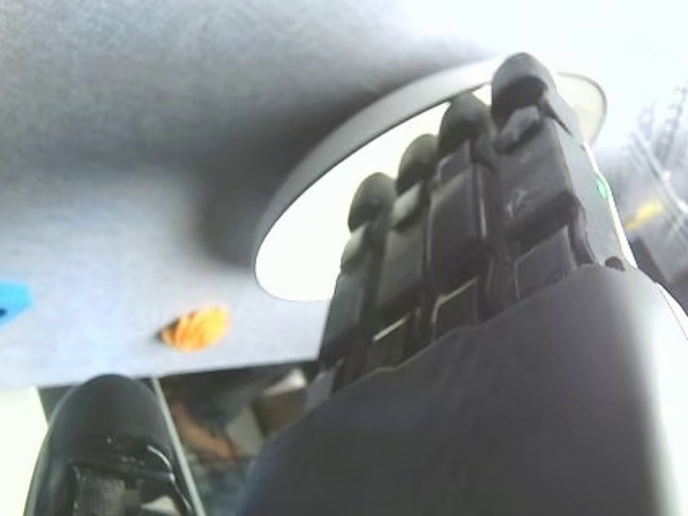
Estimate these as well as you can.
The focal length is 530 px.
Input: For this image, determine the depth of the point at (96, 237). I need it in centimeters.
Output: 22
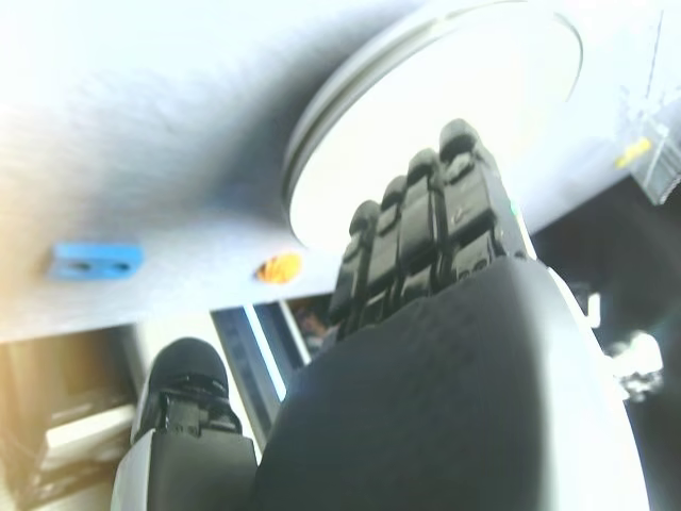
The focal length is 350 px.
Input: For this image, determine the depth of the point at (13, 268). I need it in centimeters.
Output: 18
